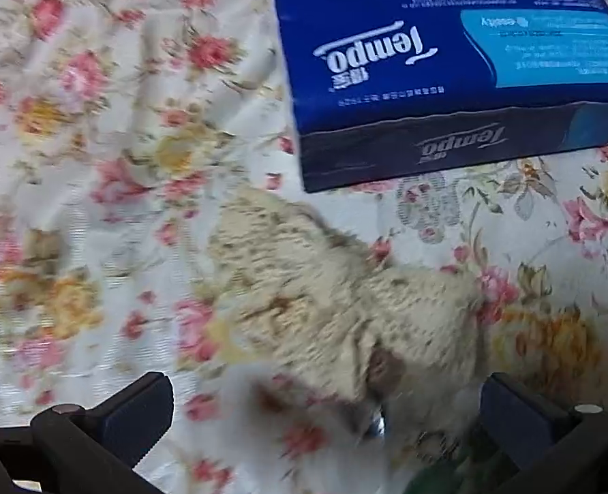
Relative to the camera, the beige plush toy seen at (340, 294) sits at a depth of 200 mm.
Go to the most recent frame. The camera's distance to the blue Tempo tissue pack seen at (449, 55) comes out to 170 mm.
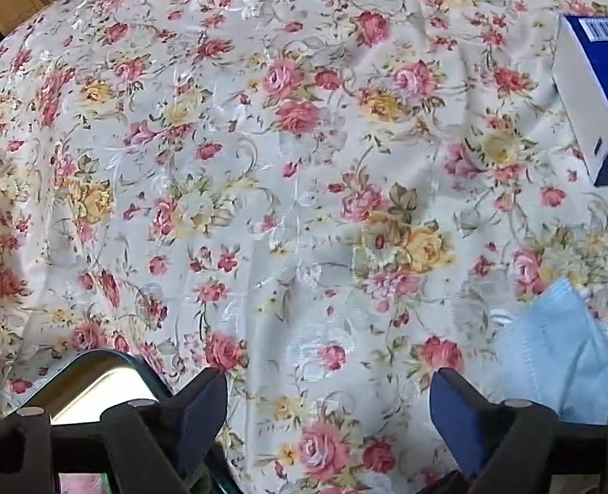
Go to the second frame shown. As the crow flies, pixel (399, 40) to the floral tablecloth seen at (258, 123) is 109 mm.
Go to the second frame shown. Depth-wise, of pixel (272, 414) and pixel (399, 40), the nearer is pixel (272, 414).
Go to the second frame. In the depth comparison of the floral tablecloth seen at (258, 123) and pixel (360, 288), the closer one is pixel (360, 288).
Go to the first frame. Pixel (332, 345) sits 194 mm from the camera.
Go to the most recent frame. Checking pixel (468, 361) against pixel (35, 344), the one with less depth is pixel (468, 361).
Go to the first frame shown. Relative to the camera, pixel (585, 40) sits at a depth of 173 mm.
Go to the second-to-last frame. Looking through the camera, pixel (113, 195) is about 211 mm away.
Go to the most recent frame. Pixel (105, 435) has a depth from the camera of 89 mm.
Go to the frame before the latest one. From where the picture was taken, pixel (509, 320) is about 194 mm away.
